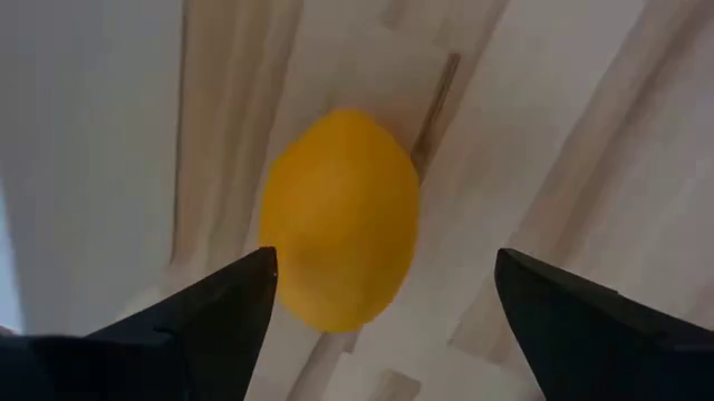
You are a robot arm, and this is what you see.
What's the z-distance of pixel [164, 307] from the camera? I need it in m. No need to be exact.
Around 0.07 m
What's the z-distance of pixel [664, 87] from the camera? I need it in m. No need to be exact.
Around 0.13 m
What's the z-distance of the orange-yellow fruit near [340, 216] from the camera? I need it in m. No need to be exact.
Around 0.11 m
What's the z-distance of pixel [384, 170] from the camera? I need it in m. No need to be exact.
Around 0.12 m
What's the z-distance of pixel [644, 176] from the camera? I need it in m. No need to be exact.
Around 0.14 m
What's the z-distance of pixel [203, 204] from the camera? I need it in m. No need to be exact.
Around 0.18 m
